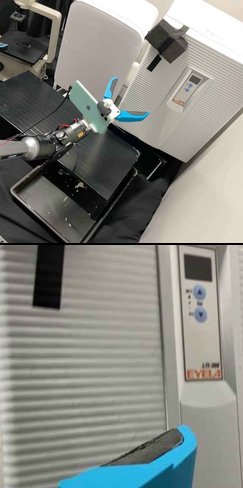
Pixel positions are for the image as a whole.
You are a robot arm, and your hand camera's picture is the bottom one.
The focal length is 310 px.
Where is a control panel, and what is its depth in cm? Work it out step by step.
Location: (201, 345)
Opposite edges: (196, 247), (203, 380)
Size in pixels = √((203 − 196)² + (380 − 247)²) = 133 px
Physical size ≈ 8.8 cm
Depth = focal length × physical size / size in pixels = 310 × 8.8 / 133 = 20.5 cm
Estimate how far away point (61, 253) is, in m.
0.180
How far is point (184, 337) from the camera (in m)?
0.204
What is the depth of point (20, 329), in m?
0.176
